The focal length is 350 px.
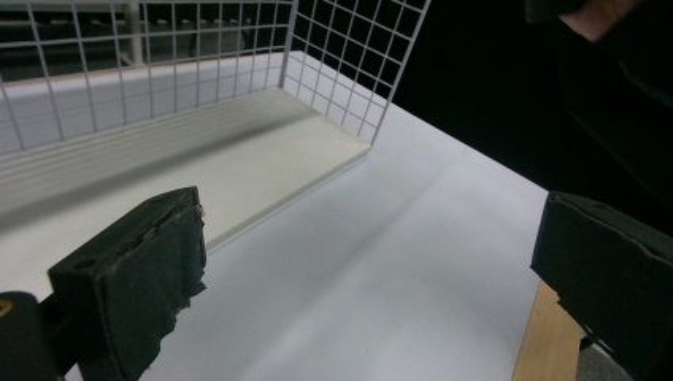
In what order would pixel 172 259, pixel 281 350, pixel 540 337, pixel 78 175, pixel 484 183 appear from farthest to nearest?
pixel 484 183, pixel 540 337, pixel 78 175, pixel 281 350, pixel 172 259

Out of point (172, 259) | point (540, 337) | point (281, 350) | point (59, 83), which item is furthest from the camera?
point (59, 83)

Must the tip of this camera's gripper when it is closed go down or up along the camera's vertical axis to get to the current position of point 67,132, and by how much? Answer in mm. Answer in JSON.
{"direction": "up", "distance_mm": 58}

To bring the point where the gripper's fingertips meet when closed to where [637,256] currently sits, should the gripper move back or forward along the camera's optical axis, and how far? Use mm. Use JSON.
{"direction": "back", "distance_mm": 48}

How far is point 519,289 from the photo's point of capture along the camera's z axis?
32.3cm

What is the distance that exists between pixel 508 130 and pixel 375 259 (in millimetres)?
435

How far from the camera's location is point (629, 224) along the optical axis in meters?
0.072

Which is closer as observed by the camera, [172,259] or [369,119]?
[172,259]

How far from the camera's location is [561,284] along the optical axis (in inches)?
3.19

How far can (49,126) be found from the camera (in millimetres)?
298

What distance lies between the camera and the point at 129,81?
0.387 meters

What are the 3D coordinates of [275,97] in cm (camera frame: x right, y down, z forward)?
(-7.9, -11.9, 44.1)

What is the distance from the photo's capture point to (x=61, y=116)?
0.309 meters

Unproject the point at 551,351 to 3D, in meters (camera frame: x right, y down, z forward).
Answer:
(0.183, 0.137, 0.291)

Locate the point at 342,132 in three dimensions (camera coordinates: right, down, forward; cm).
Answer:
(0.6, -7.1, 42.1)

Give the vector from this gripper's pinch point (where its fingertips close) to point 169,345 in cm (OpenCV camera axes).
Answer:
(-10.9, 8.4, 8.8)

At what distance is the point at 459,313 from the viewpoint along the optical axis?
282 millimetres

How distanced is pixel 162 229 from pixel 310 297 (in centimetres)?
20.0

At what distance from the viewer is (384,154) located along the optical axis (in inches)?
17.24

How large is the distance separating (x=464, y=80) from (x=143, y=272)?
0.660 metres

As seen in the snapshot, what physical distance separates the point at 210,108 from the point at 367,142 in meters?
0.194

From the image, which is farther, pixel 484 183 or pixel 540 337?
pixel 484 183

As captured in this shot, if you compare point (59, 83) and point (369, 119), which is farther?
point (369, 119)

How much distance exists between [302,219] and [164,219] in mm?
244

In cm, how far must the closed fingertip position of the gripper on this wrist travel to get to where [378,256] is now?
19.8

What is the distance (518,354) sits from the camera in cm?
26.9

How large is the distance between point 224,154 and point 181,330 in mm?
167
